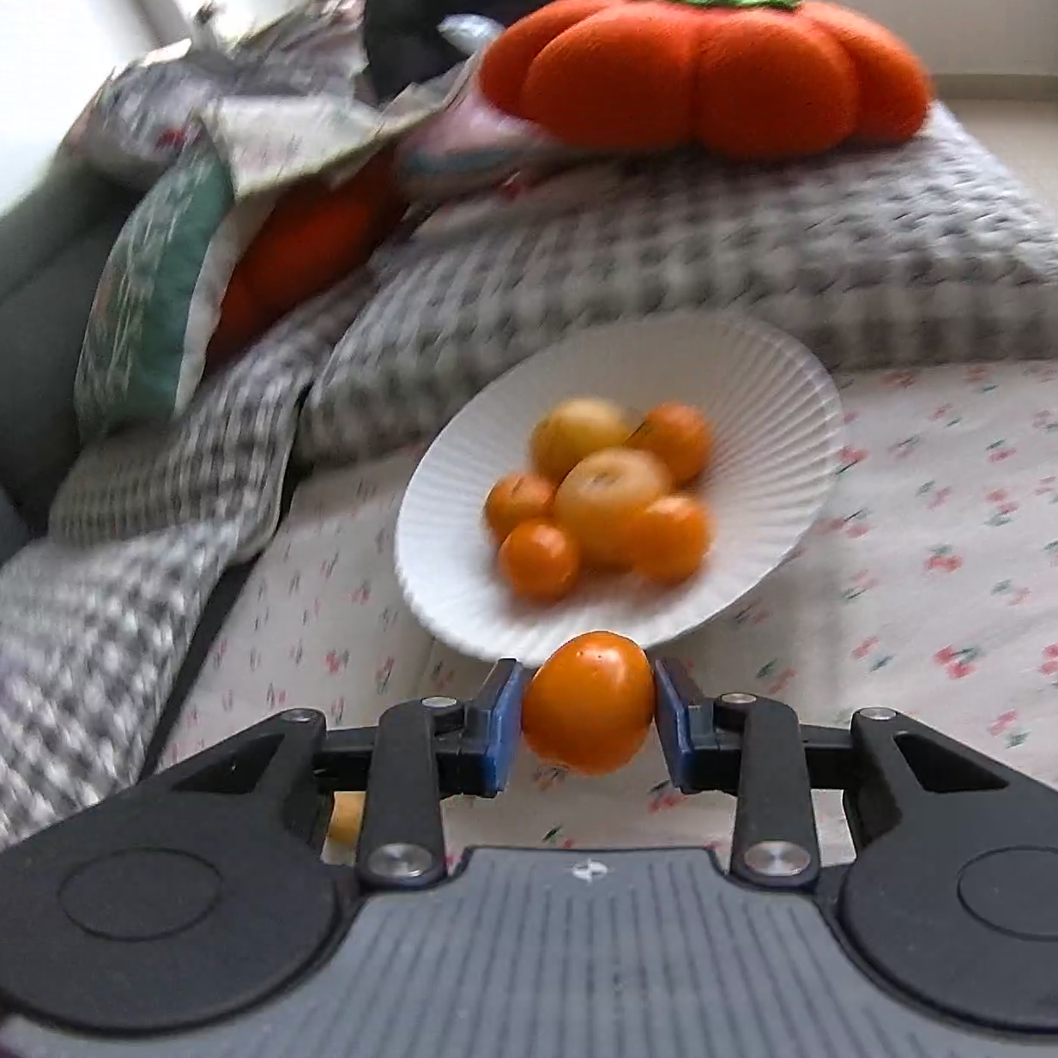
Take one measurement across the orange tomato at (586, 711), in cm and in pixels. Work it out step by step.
Real span ≈ 3.0 cm
Endpoints: (567, 766), (614, 634)
Span in the image = √((614 - 567)² + (766 - 634)²) = 140 px
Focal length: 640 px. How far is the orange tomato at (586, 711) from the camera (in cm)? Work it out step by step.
Distance from the camera = focal length · real span / span in the image = 640 · 3.0 / 140 = 13.7 cm
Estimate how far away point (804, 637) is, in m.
0.24
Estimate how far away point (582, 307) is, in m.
0.36
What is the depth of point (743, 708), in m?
0.10
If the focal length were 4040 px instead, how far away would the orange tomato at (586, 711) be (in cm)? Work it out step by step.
Distance from the camera = focal length · real span / span in the image = 4040 · 3.0 / 140 = 86.6 cm
